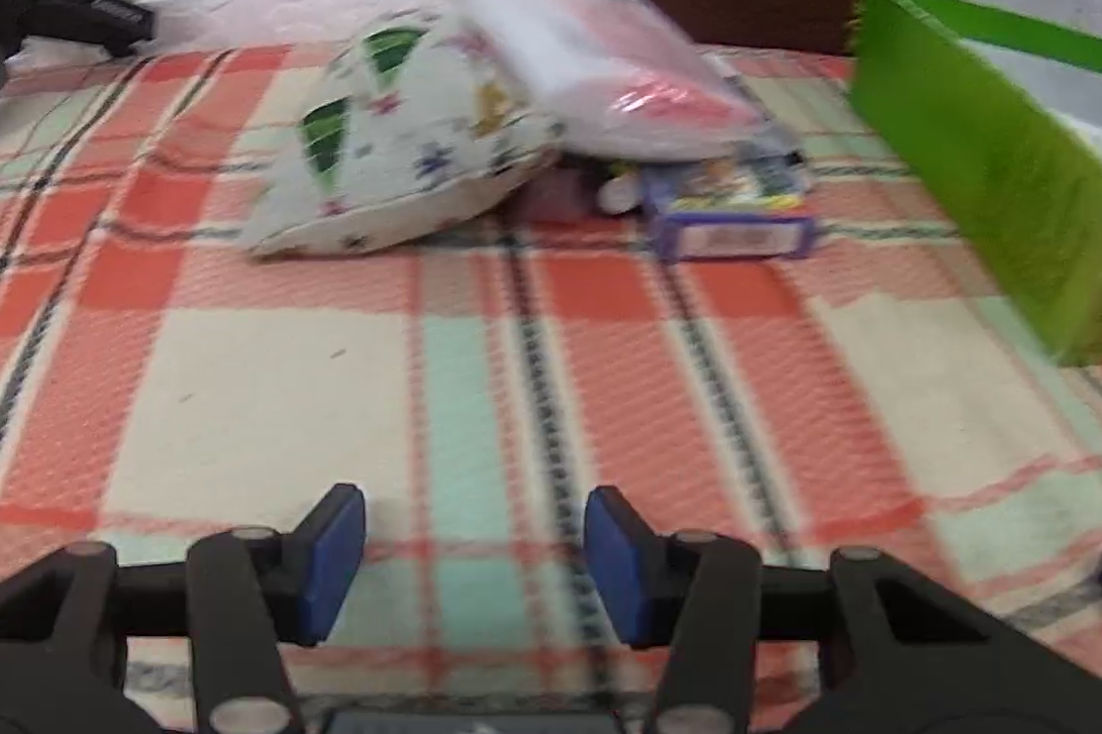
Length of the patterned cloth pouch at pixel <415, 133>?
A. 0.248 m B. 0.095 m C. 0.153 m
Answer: B. 0.095 m
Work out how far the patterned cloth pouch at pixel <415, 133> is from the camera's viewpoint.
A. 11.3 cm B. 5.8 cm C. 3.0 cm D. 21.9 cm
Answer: D. 21.9 cm
